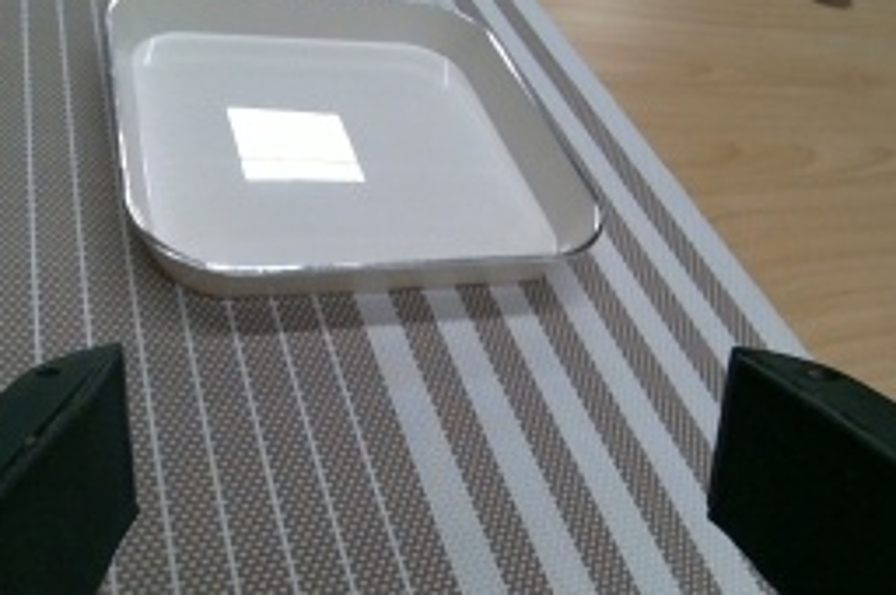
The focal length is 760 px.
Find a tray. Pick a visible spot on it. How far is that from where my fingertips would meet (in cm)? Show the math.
Where the fingertips would meet: pixel (421, 397), depth ≈ 11.4 cm
Tray: pixel (348, 162), depth ≈ 26.7 cm
Ahead = object depth − fingertip depth = 26.7 − 11.4 = 15.3 cm
Right of the fingertips ≈ -1.3 cm
Down from the fingertips ≈ -7.2 cm
Distance = √(ahead² + right² + down²) = √(15.3² + (-1.3)² + (-7.2)²) = 17.0 cm
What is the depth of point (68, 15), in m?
0.287
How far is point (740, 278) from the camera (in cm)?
27.3
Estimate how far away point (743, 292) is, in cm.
26.8
